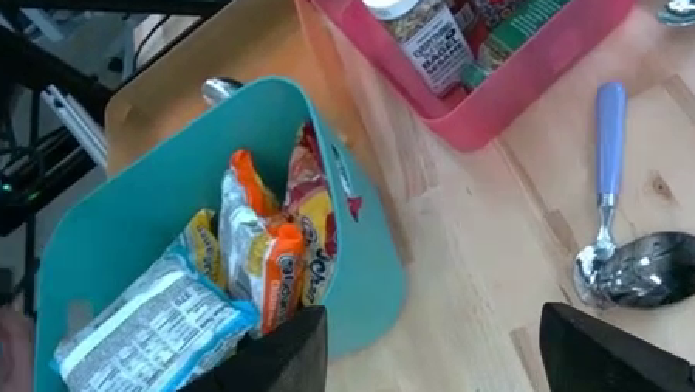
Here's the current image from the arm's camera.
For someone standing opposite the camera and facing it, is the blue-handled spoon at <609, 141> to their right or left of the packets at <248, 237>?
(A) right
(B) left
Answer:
B
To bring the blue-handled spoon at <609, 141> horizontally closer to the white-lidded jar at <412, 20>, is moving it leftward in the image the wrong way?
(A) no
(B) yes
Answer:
A
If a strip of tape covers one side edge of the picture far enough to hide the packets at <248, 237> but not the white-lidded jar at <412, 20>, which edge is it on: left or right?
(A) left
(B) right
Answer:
A
